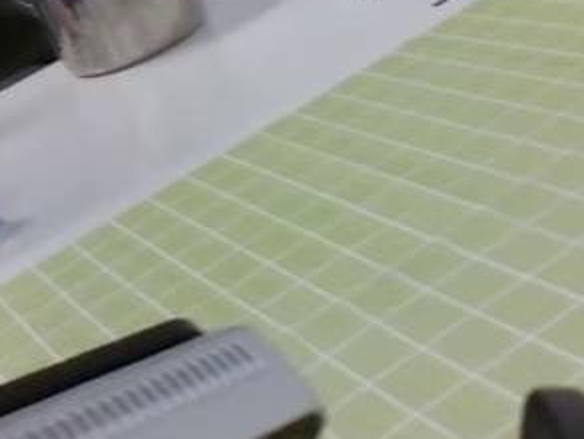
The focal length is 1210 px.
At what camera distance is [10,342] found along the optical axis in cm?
87.0

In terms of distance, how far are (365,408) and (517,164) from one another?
0.843 feet

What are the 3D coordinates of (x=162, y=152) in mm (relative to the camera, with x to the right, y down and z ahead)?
(-119, -61, 1107)

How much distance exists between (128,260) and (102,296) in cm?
4.8

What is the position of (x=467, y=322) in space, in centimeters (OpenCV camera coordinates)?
(9.9, 5.8, 69.5)

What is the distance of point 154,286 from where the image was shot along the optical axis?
34.24 inches

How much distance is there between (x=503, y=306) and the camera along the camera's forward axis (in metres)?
0.697

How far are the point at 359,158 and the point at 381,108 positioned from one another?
0.086 meters

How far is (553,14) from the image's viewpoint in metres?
1.057

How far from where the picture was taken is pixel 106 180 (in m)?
1.095

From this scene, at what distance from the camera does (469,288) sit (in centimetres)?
72.4

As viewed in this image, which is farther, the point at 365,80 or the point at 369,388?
the point at 365,80

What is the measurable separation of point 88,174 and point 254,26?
326mm

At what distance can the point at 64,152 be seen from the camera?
1205 mm

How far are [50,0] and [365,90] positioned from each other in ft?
1.538

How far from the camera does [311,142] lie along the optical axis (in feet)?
3.285

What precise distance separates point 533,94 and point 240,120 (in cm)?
28.9

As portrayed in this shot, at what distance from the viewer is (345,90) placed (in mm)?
1075

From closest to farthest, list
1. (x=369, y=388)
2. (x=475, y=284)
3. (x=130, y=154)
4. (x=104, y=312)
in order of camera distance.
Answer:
1. (x=369, y=388)
2. (x=475, y=284)
3. (x=104, y=312)
4. (x=130, y=154)

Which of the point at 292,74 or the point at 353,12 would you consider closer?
the point at 292,74

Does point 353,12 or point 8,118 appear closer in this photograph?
point 353,12

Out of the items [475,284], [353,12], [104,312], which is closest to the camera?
[475,284]

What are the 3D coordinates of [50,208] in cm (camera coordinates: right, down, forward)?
(-21.7, -1.0, 108.2)
